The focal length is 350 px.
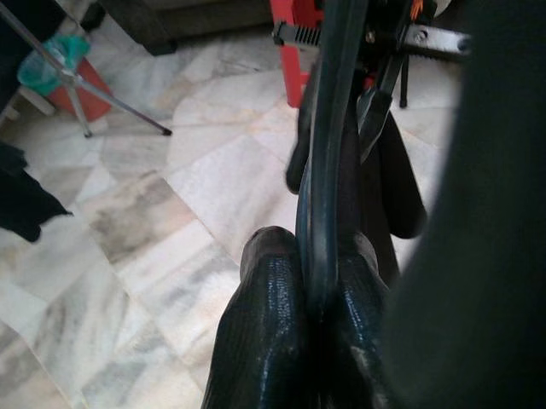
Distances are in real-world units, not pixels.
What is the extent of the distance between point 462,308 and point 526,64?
4.7cm

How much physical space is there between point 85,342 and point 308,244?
113.6 cm

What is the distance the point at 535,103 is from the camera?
62 mm

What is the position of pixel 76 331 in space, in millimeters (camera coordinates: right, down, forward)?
(-588, 377, 1008)

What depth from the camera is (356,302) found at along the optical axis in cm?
7.2

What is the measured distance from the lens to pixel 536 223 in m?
0.063

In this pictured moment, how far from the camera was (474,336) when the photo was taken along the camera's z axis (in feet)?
0.213

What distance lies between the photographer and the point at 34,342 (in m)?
1.034

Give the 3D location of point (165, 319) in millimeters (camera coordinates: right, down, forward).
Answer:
(-304, 318, 947)

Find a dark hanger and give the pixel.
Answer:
(328, 127)

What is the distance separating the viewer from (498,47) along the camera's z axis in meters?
0.065

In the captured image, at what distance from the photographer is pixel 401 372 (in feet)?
0.222

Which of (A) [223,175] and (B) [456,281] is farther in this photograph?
(A) [223,175]

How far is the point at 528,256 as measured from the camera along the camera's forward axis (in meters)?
0.063

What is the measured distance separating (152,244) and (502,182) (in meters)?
1.098

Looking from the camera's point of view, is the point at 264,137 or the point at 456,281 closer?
the point at 456,281

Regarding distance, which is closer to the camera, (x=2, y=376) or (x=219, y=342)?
(x=219, y=342)

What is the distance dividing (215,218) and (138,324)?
36.8 centimetres
